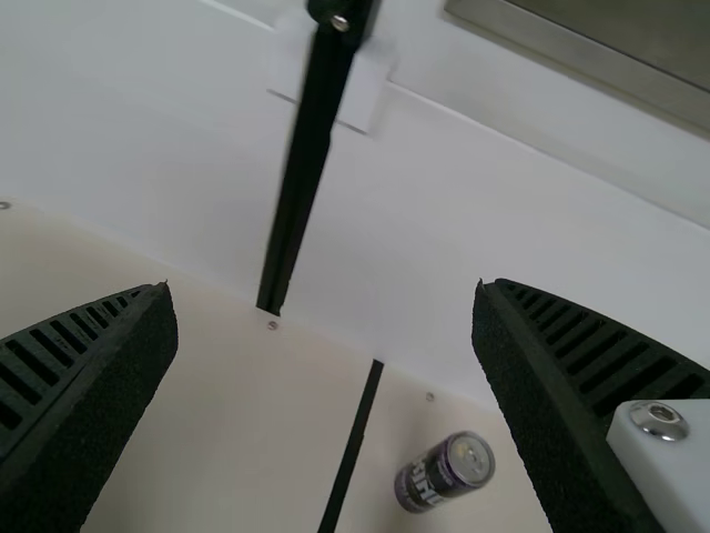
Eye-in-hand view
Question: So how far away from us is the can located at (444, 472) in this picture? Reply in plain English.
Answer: I'd say 44.6 cm.

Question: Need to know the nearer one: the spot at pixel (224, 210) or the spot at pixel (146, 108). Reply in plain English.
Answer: The spot at pixel (146, 108).

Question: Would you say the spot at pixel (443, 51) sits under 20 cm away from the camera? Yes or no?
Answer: no

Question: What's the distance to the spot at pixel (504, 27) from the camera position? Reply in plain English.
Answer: The depth is 45.1 cm.

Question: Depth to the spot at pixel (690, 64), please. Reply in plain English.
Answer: The camera is 42.8 cm from the spot at pixel (690, 64).

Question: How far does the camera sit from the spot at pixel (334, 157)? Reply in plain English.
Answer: 43.1 cm from the camera.

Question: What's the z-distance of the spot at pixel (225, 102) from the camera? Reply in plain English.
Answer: It's about 42.7 cm away.

